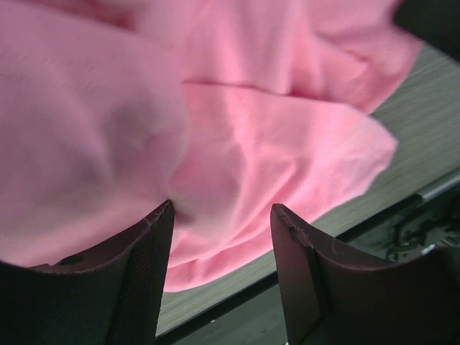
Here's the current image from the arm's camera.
Measured along the approach axis, the fingertips are short of the pink cloth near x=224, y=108 by two inches.
